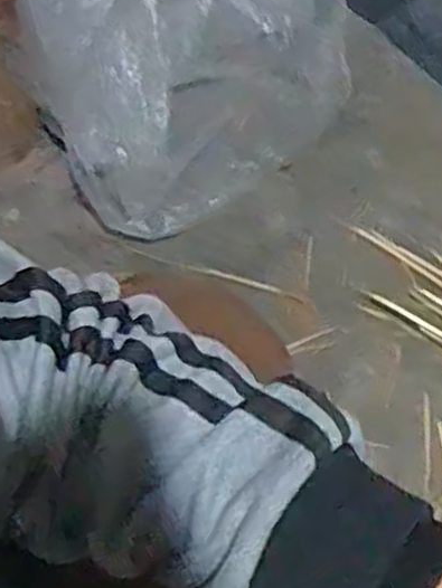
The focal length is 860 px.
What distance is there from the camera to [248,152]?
0.95 m

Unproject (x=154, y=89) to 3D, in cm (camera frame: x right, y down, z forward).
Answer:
(-6.9, -21.6, 90.4)

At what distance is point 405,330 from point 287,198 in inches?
7.70

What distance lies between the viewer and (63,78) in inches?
34.00

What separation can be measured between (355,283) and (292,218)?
10.0 cm

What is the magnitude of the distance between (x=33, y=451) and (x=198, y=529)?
0.07 m

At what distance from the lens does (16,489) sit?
0.34m

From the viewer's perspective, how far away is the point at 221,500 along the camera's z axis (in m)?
0.32

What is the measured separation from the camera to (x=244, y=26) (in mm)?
1001

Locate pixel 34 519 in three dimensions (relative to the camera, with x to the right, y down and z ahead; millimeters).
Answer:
(-73, 88, 343)

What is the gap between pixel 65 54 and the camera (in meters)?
0.82

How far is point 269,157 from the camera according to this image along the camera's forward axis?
95.4cm

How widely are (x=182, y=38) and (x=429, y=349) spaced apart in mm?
455

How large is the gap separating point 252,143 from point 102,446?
668 mm

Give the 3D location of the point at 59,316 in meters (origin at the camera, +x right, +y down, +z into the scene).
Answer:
(-0.063, 0.009, 0.339)

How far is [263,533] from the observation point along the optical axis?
0.998 ft

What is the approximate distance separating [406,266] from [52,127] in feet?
1.38

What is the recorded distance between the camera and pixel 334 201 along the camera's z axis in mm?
953
